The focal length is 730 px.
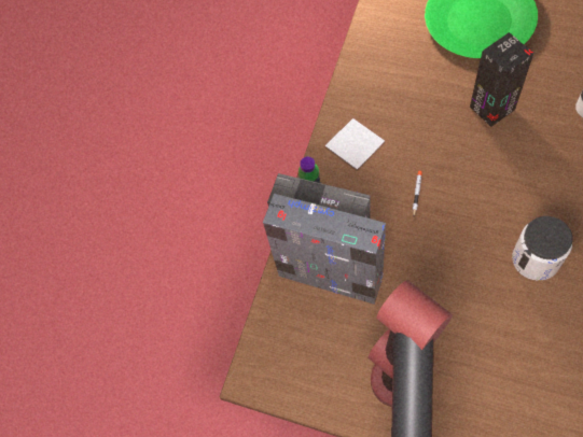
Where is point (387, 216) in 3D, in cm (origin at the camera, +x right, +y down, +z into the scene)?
(19.6, -0.3, 149.7)

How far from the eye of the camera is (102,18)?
2.645 metres

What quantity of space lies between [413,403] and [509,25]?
1018mm

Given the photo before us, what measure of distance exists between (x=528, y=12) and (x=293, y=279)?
2.690 feet

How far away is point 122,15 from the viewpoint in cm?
264.3

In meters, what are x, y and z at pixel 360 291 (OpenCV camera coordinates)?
(0.130, 0.138, 1.376)

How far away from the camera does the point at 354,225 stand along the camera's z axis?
3.974 feet

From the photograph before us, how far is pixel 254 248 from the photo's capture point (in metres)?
2.192

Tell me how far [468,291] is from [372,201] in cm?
26.7

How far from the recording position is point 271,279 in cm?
146.1

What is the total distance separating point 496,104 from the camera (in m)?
1.494

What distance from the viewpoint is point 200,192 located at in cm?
229.3

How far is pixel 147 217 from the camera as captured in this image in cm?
227.1

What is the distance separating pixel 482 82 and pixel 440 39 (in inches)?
8.47
